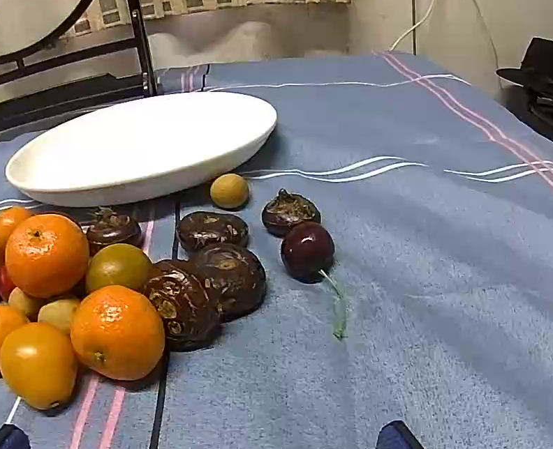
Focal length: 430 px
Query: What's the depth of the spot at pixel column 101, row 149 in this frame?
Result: ~42.6 centimeters
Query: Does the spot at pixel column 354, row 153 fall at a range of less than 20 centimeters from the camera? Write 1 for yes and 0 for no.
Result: 0
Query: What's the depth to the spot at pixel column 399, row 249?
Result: ~25.2 centimeters
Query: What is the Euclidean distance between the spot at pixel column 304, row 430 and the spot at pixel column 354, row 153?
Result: ~27.2 centimeters
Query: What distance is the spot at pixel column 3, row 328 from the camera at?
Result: ~17.4 centimeters
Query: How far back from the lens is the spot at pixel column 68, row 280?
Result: ~19.4 centimeters
